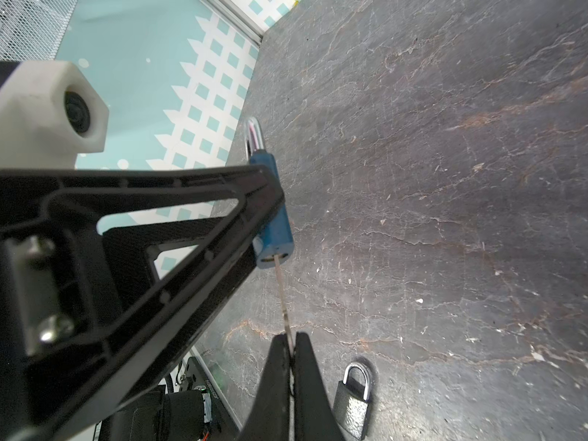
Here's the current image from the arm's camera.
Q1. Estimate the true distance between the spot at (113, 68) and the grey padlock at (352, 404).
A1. 69.5 cm

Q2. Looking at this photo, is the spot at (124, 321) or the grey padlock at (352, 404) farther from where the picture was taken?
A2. the grey padlock at (352, 404)

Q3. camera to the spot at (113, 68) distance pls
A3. 51.4 cm

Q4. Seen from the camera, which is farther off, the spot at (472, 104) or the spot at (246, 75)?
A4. the spot at (246, 75)

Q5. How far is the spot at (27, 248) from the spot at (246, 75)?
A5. 75.7 cm

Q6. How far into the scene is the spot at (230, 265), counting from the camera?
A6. 7.8 cm

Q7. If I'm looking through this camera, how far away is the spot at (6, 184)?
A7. 6.3 cm

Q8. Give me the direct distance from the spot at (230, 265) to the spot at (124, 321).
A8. 2.9 cm

